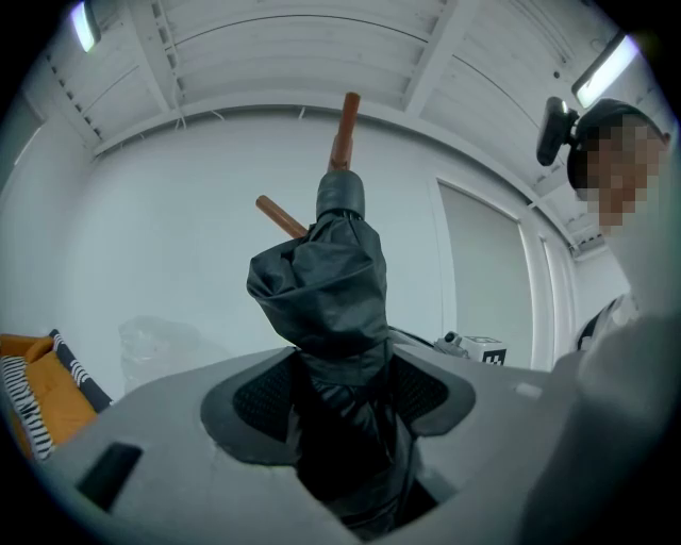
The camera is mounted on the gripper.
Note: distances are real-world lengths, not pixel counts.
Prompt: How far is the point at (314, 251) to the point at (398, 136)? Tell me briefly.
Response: That's roughly 1.472m.

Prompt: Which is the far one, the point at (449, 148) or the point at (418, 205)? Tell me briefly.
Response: The point at (449, 148), by depth.

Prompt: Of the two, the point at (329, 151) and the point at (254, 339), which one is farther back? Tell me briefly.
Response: That's the point at (329, 151).

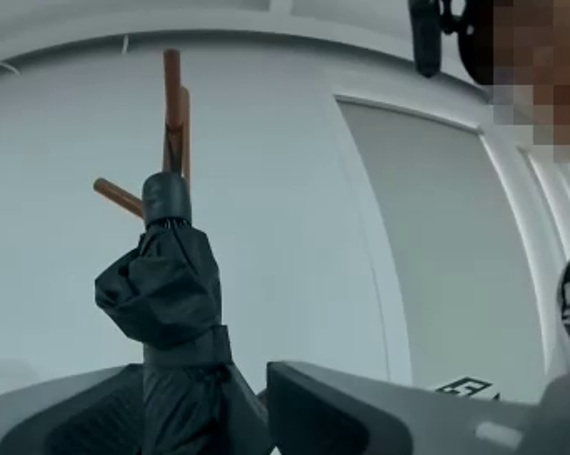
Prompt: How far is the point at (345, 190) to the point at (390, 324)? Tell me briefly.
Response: That's roughly 0.486m.

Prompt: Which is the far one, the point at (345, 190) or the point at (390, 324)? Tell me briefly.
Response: The point at (345, 190), by depth.

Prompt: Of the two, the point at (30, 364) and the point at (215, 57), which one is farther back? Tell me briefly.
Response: That's the point at (215, 57).

